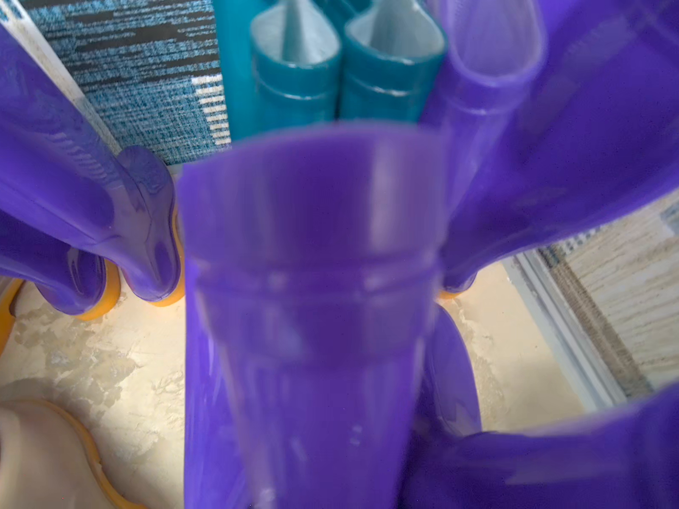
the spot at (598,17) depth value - 18.3 centimeters.
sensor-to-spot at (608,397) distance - 35.1 centimeters.
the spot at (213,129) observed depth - 44.3 centimeters.
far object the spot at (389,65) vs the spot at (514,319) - The spot at (514,319).
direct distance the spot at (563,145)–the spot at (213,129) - 44.2 centimeters.
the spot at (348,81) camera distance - 11.8 centimeters.
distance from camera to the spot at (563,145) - 20.2 centimeters.
